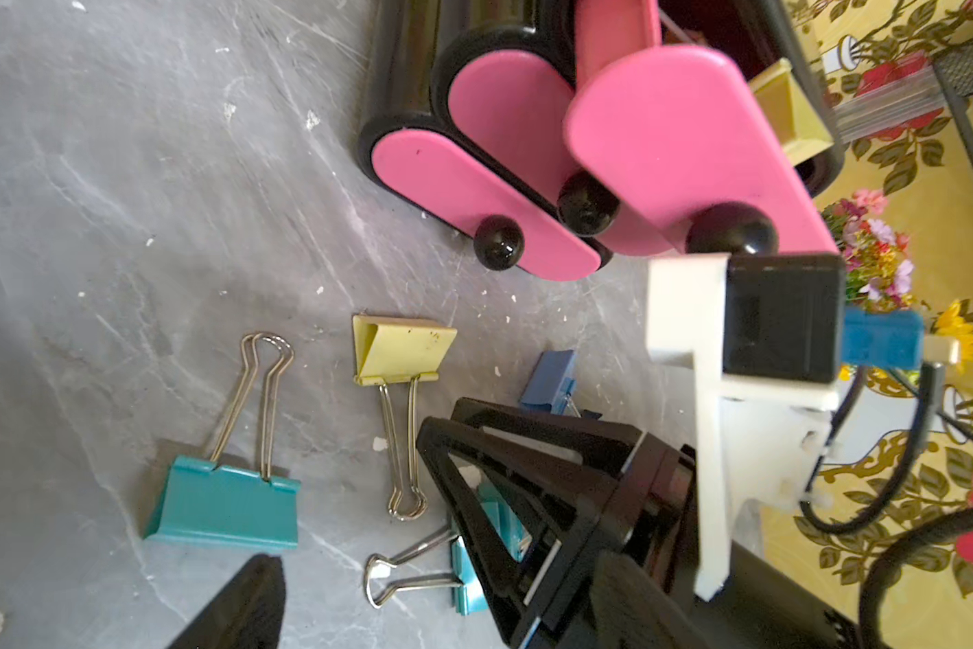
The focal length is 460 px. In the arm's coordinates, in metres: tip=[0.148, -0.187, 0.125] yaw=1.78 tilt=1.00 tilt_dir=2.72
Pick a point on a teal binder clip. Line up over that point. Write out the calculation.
Teal binder clip: at (230, 506)
Where the gripper would land: (241, 529)
Gap right in the picture ≈ -0.003 m
Gap up in the picture ≈ 0.008 m
Picture right, in the arm's axes = (cos(yaw), sin(yaw)) = (cos(1.78), sin(1.78)) = (-0.208, 0.978)
Picture up, in the arm's axes = (-sin(yaw), cos(yaw)) = (-0.978, -0.208)
Move = gap right × picture right + gap up × picture up = -0.003 × (-0.208, 0.978) + 0.008 × (-0.978, -0.208) = (-0.007, -0.005) m
Goal = tip + move = (0.148, -0.187) + (-0.007, -0.005) = (0.141, -0.192) m
Distance to move = √((-0.007)² + (-0.005)²) = 0.009 m
Lined up before moving (within 0.02 m)? 0.009 < 0.02, so yes
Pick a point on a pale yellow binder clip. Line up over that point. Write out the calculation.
Pale yellow binder clip: at (399, 345)
Where the gripper would land: (241, 529)
Gap right in the picture ≈ 0.076 m
Gap up in the picture ≈ 0.078 m
Picture right, in the arm's axes = (cos(yaw), sin(yaw)) = (cos(1.78), sin(1.78)) = (-0.208, 0.978)
Picture up, in the arm's axes = (-sin(yaw), cos(yaw)) = (-0.978, -0.208)
Move = gap right × picture right + gap up × picture up = 0.076 × (-0.208, 0.978) + 0.078 × (-0.978, -0.208) = (-0.092, 0.058) m
Goal = tip + move = (0.148, -0.187) + (-0.092, 0.058) = (0.056, -0.129) m
Distance to move = √((-0.092)² + 0.058²) = 0.109 m
Lined up before moving (within 0.02 m)? 0.109 ≥ 0.02, so no
